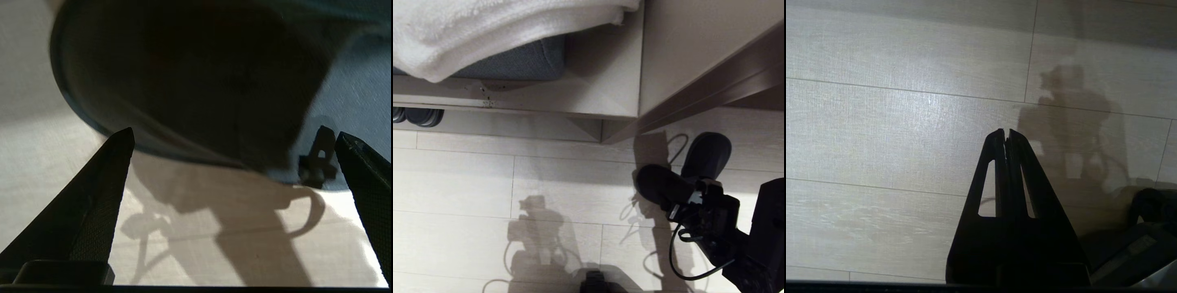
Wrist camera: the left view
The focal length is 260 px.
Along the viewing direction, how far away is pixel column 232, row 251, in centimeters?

20.5 centimeters

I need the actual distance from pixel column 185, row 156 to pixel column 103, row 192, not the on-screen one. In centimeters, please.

9.1 centimeters

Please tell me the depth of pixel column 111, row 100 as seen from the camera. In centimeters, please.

16.4 centimeters

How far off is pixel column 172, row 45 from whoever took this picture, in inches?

5.7 inches

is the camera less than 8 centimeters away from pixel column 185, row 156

No

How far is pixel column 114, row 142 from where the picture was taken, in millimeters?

106 millimeters

